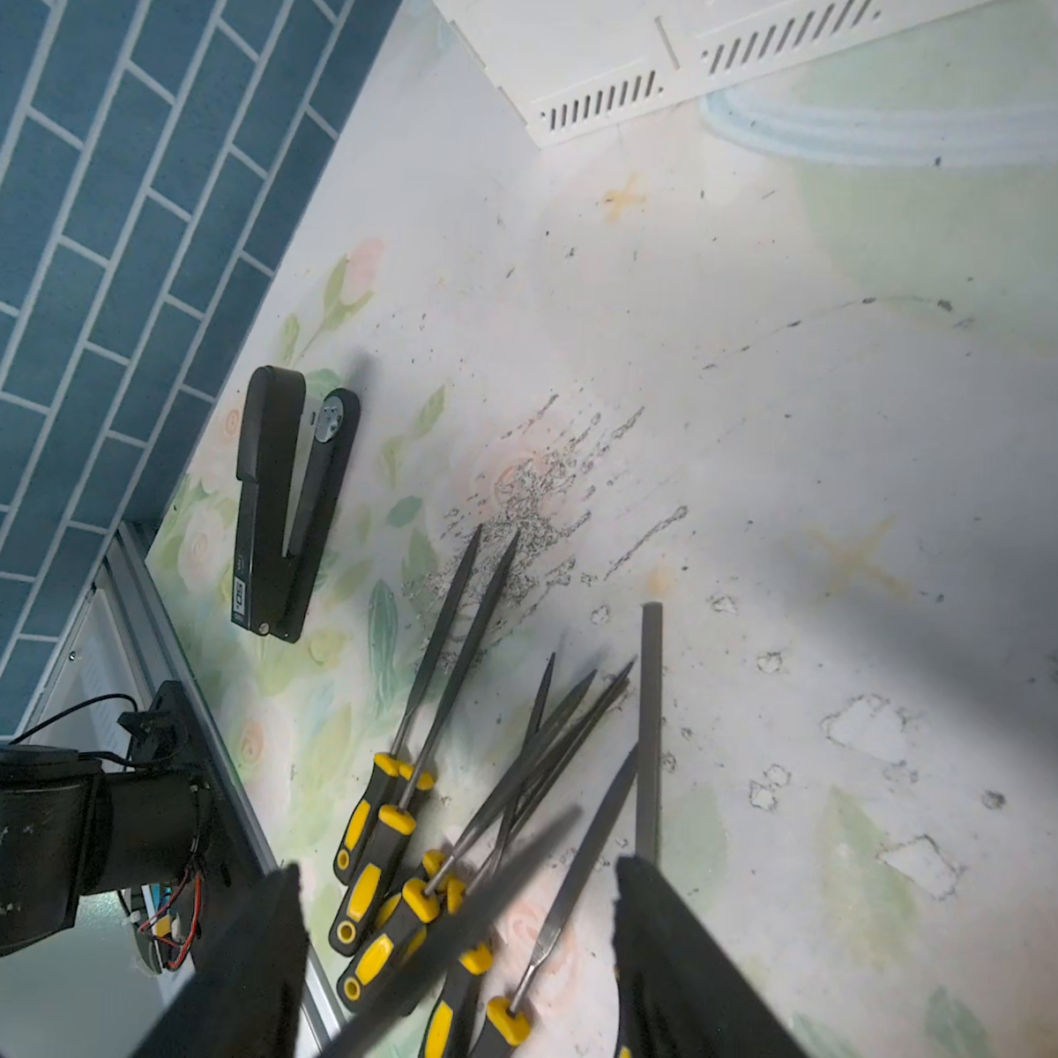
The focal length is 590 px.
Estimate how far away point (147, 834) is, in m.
0.338
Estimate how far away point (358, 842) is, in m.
0.273
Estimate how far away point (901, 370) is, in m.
0.194
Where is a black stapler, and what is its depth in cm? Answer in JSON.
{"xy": [292, 450], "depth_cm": 34.9}
